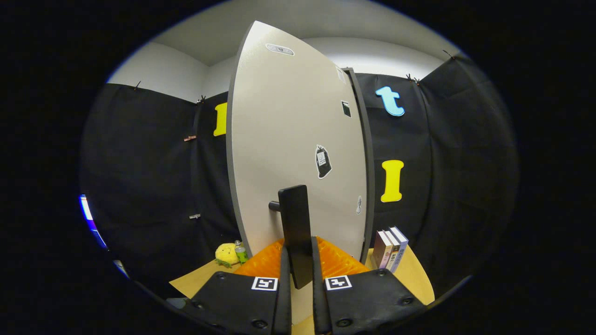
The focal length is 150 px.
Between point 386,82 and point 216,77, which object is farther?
point 216,77

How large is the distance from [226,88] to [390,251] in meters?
1.515

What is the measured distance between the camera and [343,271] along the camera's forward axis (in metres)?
0.073

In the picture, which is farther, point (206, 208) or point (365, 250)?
point (206, 208)

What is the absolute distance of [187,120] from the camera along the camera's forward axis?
2.870 feet

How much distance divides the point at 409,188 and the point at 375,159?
1.115ft

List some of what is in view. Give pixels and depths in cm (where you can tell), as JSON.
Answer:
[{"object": "wooden tabletop", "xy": [414, 274]}, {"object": "shoe cabinet door", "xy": [288, 153]}, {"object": "dark upright handle", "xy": [296, 223]}, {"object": "small green bottle", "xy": [241, 253], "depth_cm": 60.2}]

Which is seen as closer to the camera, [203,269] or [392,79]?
[203,269]

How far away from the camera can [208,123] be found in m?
0.924

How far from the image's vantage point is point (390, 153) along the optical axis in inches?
32.28

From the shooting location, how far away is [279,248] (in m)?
0.111

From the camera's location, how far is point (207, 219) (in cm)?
93.9

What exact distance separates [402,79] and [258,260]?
4.514ft

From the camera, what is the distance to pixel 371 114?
81.4 centimetres

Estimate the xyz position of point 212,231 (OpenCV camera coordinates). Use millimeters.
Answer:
(-682, 507, 943)

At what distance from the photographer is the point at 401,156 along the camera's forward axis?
80.7 centimetres

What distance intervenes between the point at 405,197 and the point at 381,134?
0.488 meters

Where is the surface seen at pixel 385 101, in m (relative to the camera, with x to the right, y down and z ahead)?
(0.548, -0.546, 0.786)
